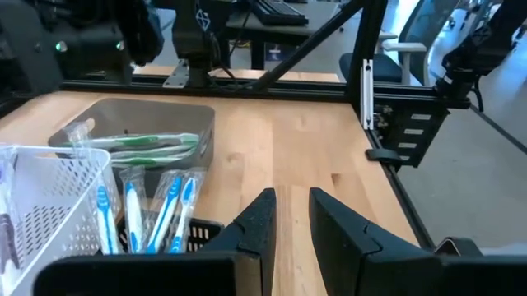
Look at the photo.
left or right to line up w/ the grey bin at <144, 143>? Left.
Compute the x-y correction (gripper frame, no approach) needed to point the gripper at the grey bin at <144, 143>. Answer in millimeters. Left 197 mm, then down 73 mm.
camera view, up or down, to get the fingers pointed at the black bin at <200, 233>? Down.
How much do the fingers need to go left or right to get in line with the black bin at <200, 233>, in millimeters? Left 82 mm.
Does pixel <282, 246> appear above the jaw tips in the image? No.
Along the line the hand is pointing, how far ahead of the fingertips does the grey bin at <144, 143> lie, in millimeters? 290 mm.
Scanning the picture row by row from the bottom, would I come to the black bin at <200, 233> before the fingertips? Yes.
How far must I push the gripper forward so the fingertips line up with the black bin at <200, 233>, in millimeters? 144 mm.
